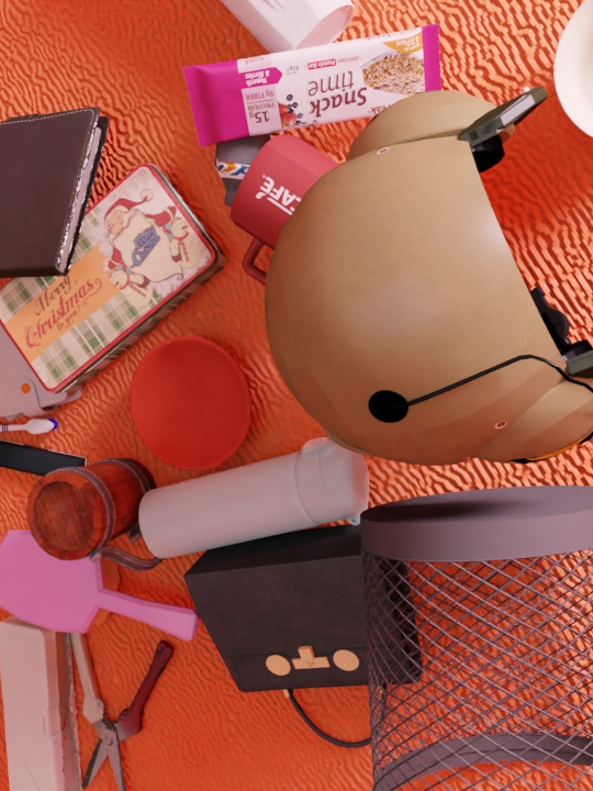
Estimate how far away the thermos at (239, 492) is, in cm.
87.9
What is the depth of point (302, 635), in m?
0.84
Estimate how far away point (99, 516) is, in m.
0.88
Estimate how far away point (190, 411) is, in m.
0.89
